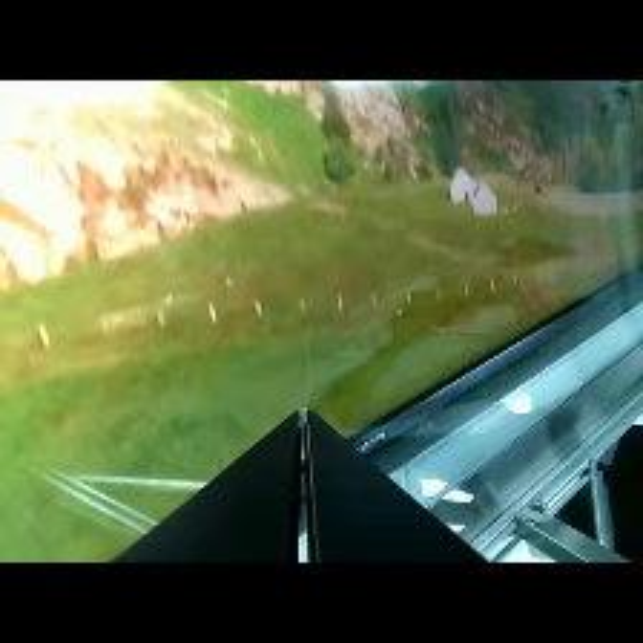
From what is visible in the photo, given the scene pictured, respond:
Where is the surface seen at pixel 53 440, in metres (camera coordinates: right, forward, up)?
(-0.110, 0.309, -0.048)

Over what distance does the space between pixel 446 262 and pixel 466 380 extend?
0.10 meters

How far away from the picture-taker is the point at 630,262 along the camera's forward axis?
2.342 feet

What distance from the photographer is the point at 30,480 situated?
30.4 cm

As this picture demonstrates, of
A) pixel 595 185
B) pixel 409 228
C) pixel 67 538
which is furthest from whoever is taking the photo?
pixel 595 185

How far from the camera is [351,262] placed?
433 mm

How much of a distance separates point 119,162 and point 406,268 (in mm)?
222

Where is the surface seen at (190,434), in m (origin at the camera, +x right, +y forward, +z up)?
(-0.057, 0.360, -0.053)

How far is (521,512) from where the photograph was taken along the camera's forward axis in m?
0.55

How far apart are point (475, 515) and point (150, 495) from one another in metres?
0.28

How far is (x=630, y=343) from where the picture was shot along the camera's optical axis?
2.279 feet

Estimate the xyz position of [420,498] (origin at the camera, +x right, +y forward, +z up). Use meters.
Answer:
(0.084, 0.482, -0.116)

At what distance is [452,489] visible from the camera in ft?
1.65

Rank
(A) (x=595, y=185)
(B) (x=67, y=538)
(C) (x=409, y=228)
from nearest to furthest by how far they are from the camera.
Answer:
(B) (x=67, y=538), (C) (x=409, y=228), (A) (x=595, y=185)

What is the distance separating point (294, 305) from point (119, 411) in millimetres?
123

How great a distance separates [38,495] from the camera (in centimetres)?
30.7

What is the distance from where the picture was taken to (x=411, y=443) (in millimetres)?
485

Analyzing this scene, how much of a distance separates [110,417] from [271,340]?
10.5cm

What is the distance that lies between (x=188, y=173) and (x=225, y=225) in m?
0.03

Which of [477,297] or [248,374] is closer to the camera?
[248,374]

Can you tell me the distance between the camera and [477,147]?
0.52 metres

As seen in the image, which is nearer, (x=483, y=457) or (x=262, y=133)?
(x=262, y=133)
